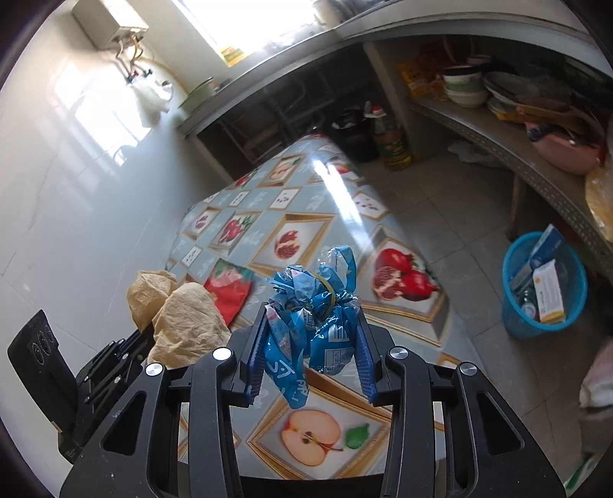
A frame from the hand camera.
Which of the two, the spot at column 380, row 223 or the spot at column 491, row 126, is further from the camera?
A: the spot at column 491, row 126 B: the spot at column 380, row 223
A
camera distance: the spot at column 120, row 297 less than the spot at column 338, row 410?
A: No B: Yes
A
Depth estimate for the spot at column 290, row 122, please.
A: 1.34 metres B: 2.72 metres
A
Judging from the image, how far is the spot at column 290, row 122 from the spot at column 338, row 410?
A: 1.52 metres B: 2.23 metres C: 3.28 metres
A
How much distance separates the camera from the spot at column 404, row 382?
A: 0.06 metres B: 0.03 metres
A
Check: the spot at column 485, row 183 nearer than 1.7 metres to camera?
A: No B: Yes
B
